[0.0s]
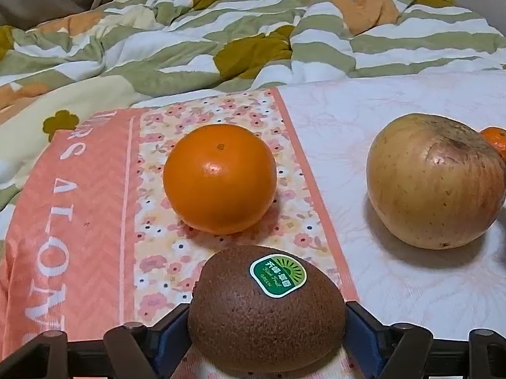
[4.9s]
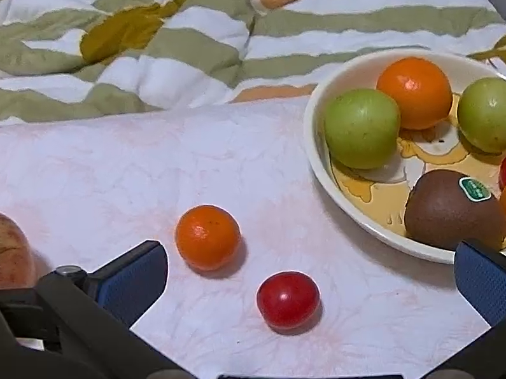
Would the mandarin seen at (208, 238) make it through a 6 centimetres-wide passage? yes
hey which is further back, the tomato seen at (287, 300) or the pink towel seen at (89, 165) the pink towel
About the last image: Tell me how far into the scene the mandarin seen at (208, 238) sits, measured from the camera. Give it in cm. 25.2 centimetres
